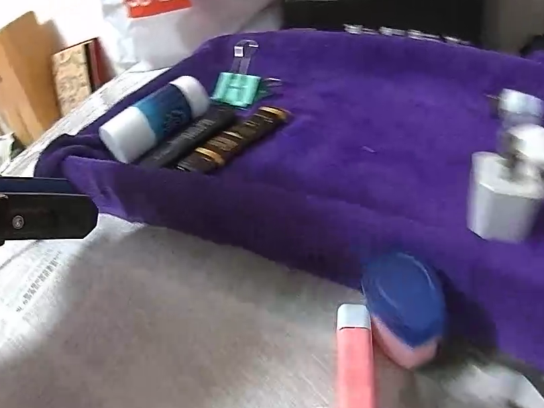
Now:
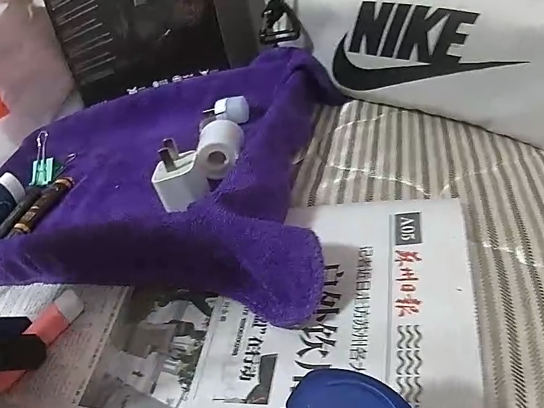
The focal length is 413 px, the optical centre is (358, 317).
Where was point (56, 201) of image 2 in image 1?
[264, 135]
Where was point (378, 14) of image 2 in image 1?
out of view
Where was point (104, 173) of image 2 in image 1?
[341, 122]
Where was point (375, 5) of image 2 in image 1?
out of view
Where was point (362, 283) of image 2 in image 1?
out of view
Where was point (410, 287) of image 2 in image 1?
out of view
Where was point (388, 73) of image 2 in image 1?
out of view
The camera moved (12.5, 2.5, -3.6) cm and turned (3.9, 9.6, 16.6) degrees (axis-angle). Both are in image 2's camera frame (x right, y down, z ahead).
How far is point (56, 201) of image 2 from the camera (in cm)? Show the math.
Same point in image 1: (264, 135)
Lens distortion: too large to triangulate
Depth ≈ 26.4 cm
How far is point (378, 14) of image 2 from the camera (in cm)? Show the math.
Same point in image 1: out of view, so can't triangulate
Depth ≈ 21.5 cm
